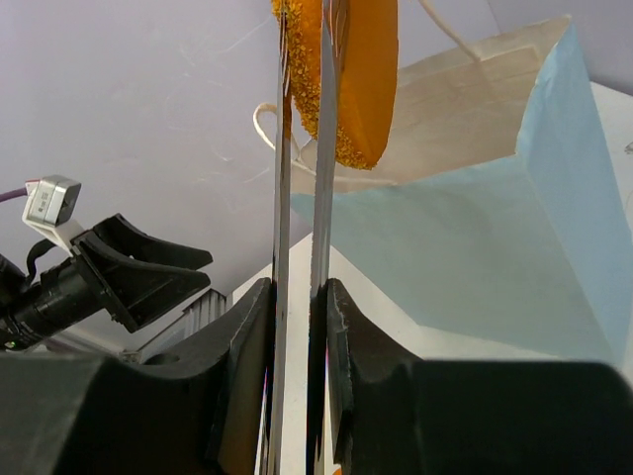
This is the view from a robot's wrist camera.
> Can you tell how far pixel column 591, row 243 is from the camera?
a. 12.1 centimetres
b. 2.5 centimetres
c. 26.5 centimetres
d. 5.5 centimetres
c
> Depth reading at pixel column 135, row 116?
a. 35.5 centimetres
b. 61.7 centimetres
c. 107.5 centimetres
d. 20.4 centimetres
b
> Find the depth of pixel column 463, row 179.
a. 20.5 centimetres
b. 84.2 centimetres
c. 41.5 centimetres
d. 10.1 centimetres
a
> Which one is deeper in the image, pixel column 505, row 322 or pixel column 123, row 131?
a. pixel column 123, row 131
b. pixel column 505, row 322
a
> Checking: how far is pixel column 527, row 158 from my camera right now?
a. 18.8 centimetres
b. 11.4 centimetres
a
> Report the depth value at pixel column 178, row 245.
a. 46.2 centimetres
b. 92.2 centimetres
a
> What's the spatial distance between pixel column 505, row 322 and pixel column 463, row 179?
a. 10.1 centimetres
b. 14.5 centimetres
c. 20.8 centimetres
c
